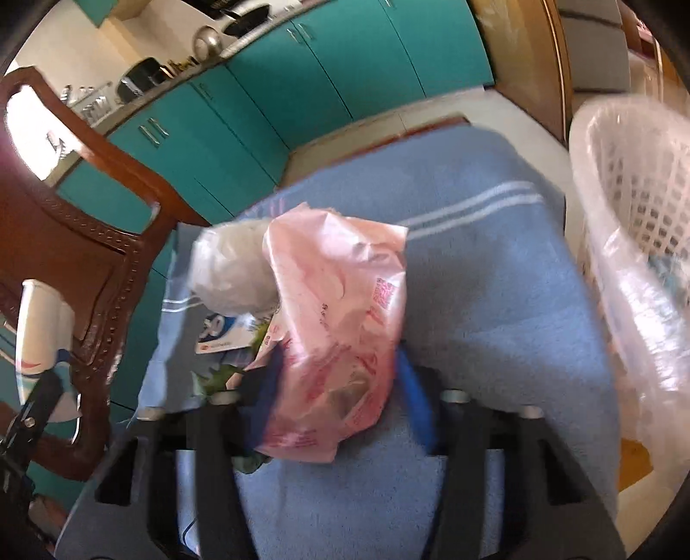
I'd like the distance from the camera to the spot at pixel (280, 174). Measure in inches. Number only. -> 50
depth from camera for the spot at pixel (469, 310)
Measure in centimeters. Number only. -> 13
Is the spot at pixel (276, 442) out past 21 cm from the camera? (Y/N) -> N
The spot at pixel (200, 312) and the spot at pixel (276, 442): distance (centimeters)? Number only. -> 22
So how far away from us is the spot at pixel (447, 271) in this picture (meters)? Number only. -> 0.15
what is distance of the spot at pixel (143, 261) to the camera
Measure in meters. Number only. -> 0.27
